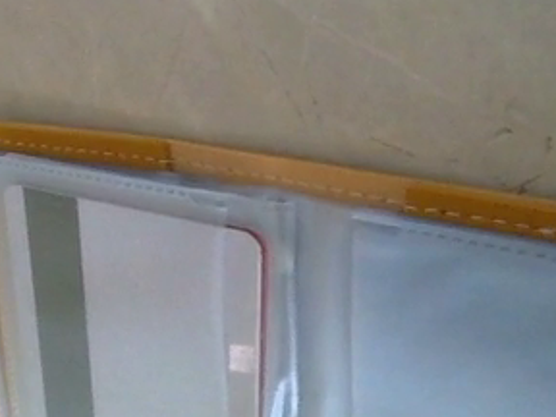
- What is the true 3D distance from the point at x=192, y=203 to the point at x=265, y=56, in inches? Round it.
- 1 in
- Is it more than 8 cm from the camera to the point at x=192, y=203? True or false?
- True
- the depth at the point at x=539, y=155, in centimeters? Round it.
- 10 cm
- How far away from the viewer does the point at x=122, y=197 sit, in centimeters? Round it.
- 13 cm
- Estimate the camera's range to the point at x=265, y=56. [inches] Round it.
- 5 in
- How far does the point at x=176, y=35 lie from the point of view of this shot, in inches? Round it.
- 5 in
